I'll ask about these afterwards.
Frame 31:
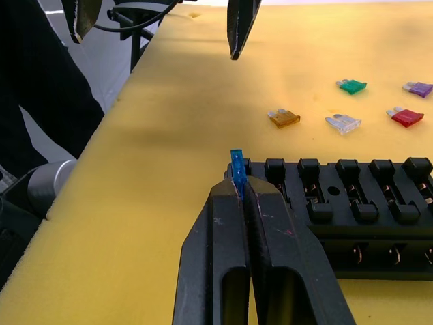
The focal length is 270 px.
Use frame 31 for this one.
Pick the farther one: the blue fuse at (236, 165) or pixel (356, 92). Pixel (356, 92)
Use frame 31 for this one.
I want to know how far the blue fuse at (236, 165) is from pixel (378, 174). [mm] 70 millimeters
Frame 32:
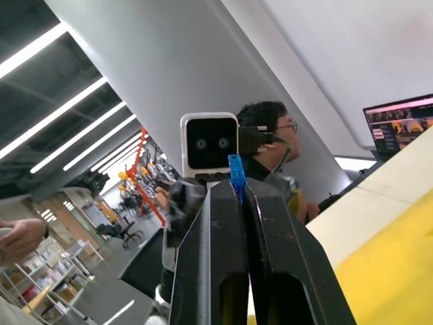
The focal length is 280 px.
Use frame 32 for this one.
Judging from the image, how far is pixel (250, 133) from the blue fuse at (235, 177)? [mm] 151 millimeters
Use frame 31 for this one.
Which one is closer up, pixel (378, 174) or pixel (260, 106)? Pixel (378, 174)
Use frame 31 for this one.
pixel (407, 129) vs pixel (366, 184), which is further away Pixel (407, 129)
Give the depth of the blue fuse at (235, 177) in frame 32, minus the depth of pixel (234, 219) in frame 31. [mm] 25 millimeters
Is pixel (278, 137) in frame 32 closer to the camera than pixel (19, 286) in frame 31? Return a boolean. False
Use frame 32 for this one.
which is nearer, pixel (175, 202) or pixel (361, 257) Pixel (175, 202)
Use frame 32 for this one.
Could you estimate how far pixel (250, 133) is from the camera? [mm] 240 millimeters
